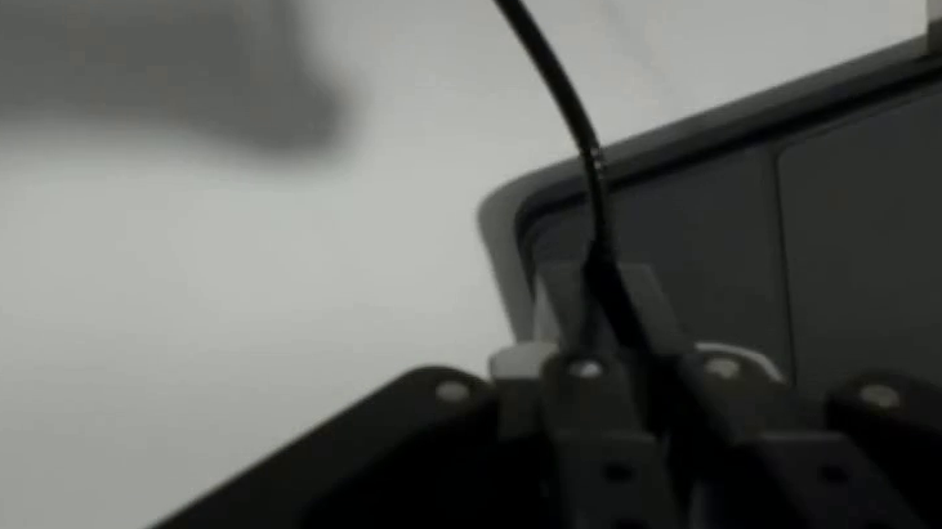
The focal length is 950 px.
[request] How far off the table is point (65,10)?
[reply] Approximately 0.000 meters.
